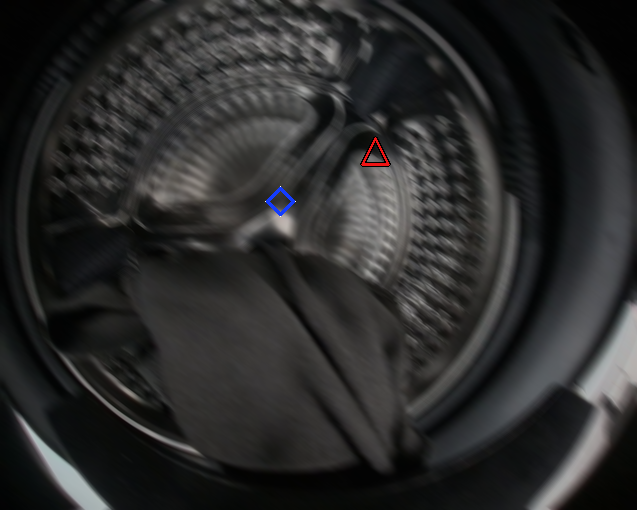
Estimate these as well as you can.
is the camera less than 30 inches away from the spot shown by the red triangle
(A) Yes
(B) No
A
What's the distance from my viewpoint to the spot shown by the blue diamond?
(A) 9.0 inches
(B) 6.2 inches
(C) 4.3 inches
A
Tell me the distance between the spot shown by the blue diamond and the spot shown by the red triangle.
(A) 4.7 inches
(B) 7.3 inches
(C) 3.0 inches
B
